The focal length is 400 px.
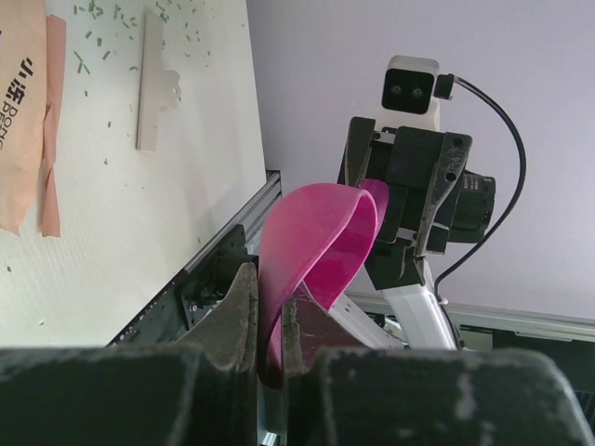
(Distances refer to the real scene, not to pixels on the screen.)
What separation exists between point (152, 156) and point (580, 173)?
26.55 inches

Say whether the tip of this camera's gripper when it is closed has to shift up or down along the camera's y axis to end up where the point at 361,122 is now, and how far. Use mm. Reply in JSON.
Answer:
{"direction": "up", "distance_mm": 104}

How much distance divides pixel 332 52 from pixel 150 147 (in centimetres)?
40.7

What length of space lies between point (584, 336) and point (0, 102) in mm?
969

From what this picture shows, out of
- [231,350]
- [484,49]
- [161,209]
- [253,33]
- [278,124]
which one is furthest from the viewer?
[278,124]

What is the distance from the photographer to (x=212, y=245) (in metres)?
0.588

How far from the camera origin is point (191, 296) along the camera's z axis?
522 mm

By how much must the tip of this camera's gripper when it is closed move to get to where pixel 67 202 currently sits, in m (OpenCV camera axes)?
(-0.191, -0.037, 0.187)

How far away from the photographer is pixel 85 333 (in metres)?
0.365

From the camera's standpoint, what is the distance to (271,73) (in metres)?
0.740

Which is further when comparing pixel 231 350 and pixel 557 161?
pixel 557 161

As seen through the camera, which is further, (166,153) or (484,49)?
(484,49)

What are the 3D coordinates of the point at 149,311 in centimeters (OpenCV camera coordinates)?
(-17.1, 10.3, 45.1)

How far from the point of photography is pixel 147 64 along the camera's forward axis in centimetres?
41.9

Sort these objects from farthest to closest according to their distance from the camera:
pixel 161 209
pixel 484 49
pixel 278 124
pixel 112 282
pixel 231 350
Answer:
pixel 278 124 → pixel 484 49 → pixel 161 209 → pixel 112 282 → pixel 231 350

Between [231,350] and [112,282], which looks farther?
[112,282]

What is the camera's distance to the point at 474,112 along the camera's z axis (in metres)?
0.680

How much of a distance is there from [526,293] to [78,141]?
2.705ft

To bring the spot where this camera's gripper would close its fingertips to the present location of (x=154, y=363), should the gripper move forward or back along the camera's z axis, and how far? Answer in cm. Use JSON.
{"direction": "back", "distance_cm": 11.7}

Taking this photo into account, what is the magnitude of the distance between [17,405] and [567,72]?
768mm

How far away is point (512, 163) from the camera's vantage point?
0.702 metres

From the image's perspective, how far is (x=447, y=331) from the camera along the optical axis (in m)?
0.510

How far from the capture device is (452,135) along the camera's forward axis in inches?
12.82

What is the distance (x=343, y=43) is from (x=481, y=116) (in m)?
0.262

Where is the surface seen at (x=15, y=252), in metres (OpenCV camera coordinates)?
(-0.216, 0.023, 0.292)

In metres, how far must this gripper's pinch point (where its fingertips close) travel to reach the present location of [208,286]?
0.428

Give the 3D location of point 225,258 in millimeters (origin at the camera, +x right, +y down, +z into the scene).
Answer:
(-106, 52, 576)
